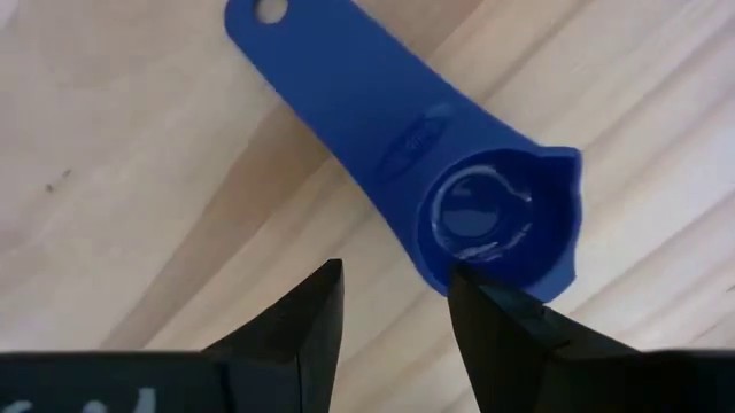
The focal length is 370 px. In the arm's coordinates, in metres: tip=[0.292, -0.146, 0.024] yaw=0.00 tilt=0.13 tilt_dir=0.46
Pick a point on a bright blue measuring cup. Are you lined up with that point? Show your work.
Bright blue measuring cup: at (488, 224)
Where the gripper would land: (383, 234)
Error right in the picture ~ 0.029 m
Error up in the picture ~ 0.012 m
Picture right, in the arm's axes = (cos(yaw), sin(yaw)) = (cos(0.00), sin(0.00)) = (1.000, 0.000)
Picture up, in the arm's axes = (-sin(yaw), cos(yaw)) = (0.000, 1.000)
Move = error right * picture right + error up * picture up = 0.029 * (1.000, 0.000) + 0.012 * (0.000, 1.000) = (0.029, 0.012) m
Target = tip + move = (0.292, -0.146) + (0.029, 0.012) = (0.321, -0.134) m
Distance to move = sqrt(0.029**2 + 0.012**2) = 0.031 m
Lined up (within 0.02 m)? 0.031 >= 0.02, so no
